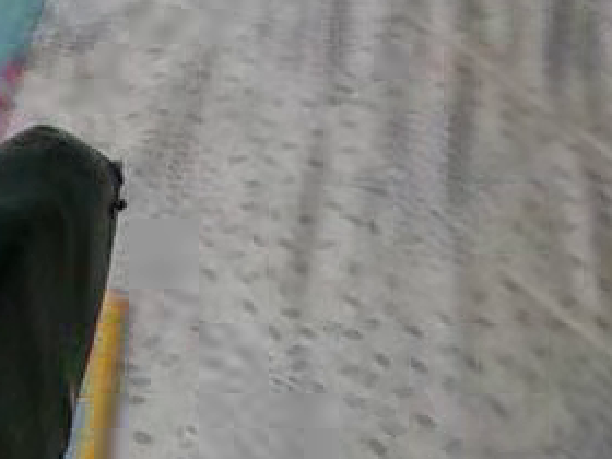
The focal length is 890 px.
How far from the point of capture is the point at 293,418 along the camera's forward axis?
1.284 ft

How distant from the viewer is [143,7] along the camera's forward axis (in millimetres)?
544

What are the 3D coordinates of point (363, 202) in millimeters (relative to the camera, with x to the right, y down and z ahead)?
(30, -14, 456)

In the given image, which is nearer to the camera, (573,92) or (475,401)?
(475,401)

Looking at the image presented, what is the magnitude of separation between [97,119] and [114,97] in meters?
0.018

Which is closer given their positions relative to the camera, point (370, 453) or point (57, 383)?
point (57, 383)

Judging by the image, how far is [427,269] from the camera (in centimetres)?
43.4

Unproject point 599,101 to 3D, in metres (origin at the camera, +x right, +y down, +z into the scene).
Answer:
(0.168, -0.073, 0.498)

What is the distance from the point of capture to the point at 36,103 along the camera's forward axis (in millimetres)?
499

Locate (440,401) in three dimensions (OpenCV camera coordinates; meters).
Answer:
(0.059, 0.074, 0.395)

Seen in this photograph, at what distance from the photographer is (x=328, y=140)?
481 mm

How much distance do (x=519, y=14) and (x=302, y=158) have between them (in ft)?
0.584

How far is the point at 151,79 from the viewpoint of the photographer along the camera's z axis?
508 millimetres

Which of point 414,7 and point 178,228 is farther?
point 414,7

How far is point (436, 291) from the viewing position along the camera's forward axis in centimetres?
42.7

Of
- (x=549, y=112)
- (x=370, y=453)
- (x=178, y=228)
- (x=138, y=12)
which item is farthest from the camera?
(x=138, y=12)

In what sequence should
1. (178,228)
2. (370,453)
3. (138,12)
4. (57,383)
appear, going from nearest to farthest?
(57,383)
(370,453)
(178,228)
(138,12)

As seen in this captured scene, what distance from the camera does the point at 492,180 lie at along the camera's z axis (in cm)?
46.5

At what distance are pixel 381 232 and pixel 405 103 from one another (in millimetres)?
90

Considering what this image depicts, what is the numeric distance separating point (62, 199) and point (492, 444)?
1.084ft

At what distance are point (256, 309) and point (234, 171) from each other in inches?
3.29

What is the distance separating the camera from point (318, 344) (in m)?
0.412

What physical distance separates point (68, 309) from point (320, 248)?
0.355 m
